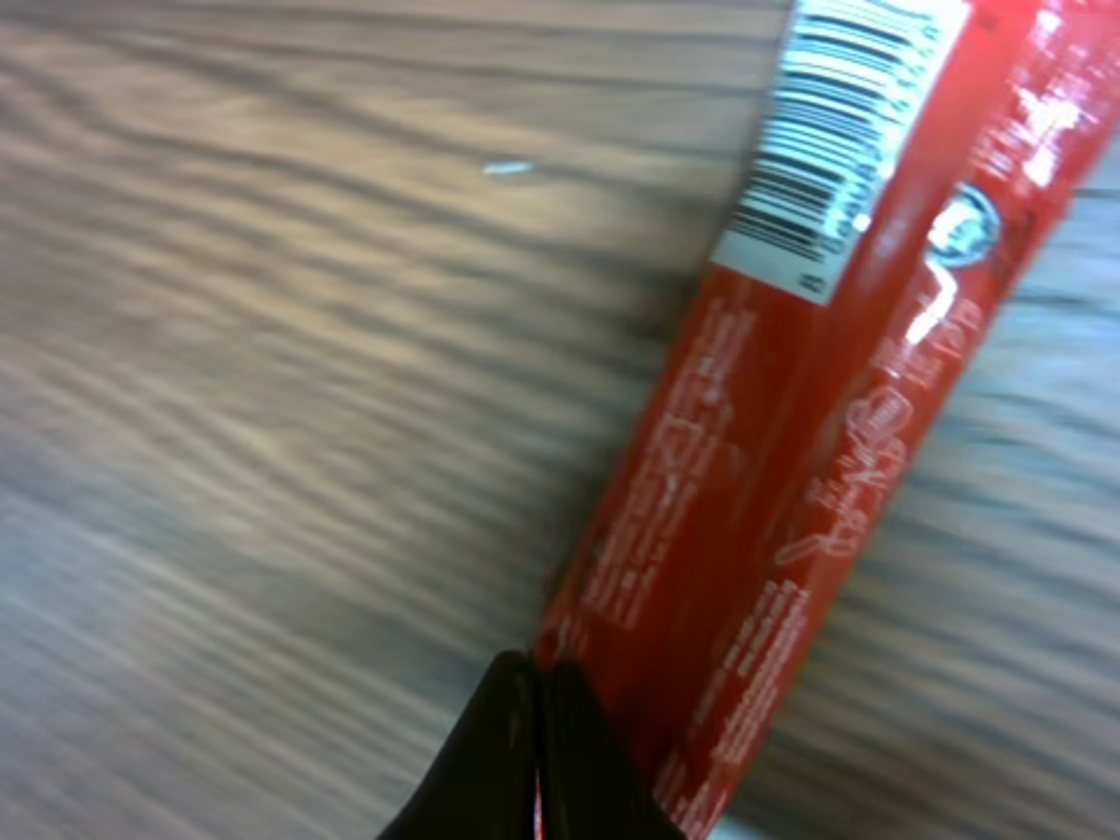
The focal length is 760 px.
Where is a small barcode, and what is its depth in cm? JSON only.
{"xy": [869, 45], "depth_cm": 8.0}
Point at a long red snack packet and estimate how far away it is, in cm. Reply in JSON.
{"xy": [953, 101], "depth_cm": 7.6}
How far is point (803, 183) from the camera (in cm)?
8.3
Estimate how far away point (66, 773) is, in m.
0.133
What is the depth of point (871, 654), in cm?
9.0
